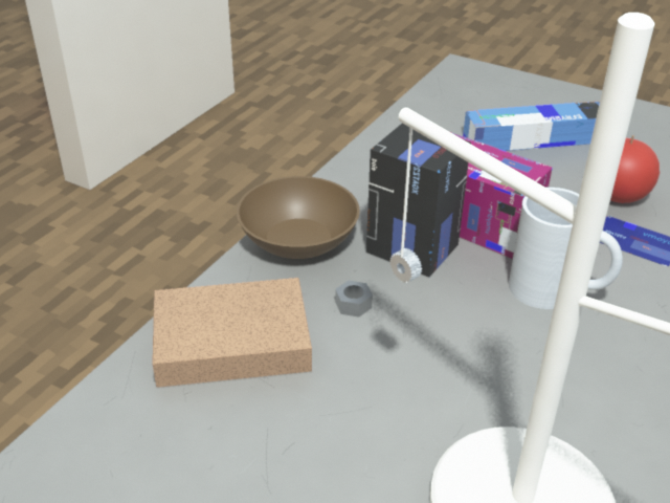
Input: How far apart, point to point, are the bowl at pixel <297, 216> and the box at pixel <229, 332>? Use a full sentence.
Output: The direct distance between the bowl at pixel <297, 216> and the box at pixel <229, 332> works out to 9 in.
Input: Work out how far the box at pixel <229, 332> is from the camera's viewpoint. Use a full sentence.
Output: The box at pixel <229, 332> is at a depth of 30 in.
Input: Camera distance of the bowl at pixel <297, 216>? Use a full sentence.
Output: The camera is separated from the bowl at pixel <297, 216> by 37 in.
